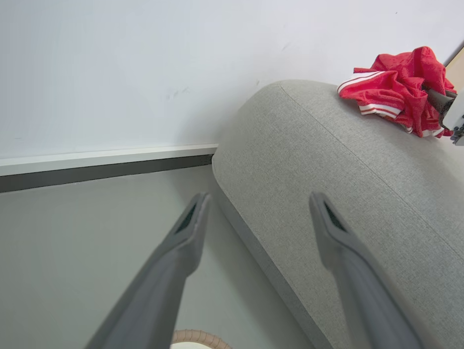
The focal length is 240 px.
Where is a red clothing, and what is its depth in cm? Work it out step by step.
Location: (384, 85)
Endpoints: (391, 120), (419, 47)
Size in the image = √((419 − 391)² + (120 − 47)²) = 78 px
True size ≈ 11.7 cm
Depth = focal length × true size / size in the image = 240 × 11.7 / 78 = 36.0 cm
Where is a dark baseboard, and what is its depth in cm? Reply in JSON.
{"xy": [40, 178], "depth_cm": 42.3}
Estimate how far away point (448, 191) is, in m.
0.324
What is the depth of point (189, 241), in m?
0.081
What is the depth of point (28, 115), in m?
0.346
